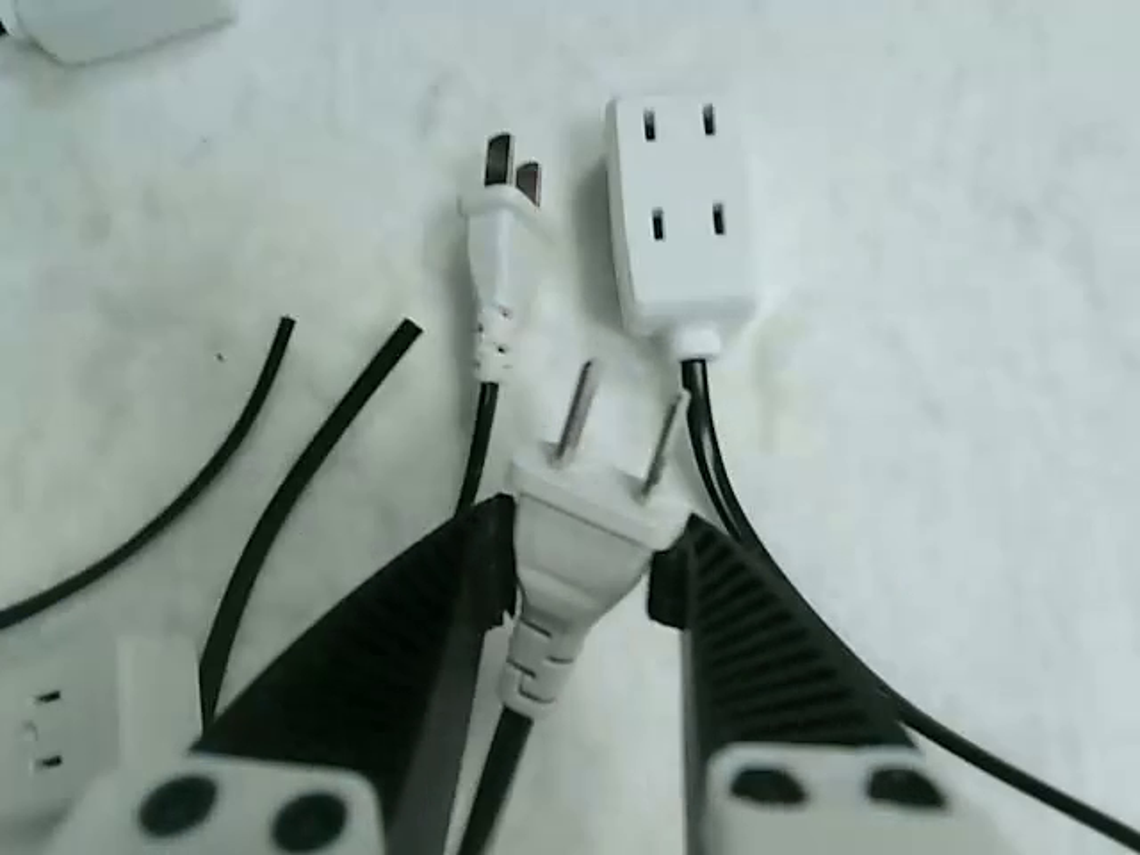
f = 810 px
Edge to edge, the outlet socket at pixel (679, 221) spans 2.7 centimeters.
Tip to tip, the outlet socket at pixel (679, 221) measures about 4.7 centimeters.
The white plug at pixel (574, 508) appears at a camera distance of 12.1 centimeters.
